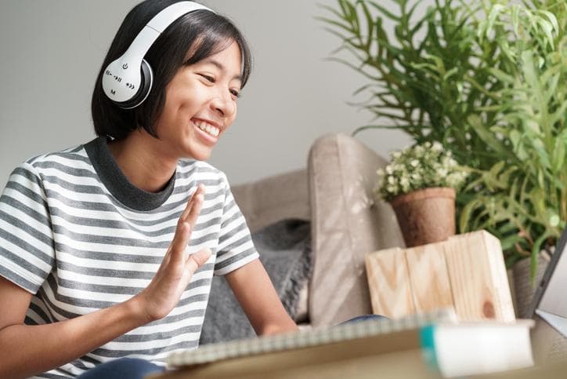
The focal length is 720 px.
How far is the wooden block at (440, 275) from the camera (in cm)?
168.3
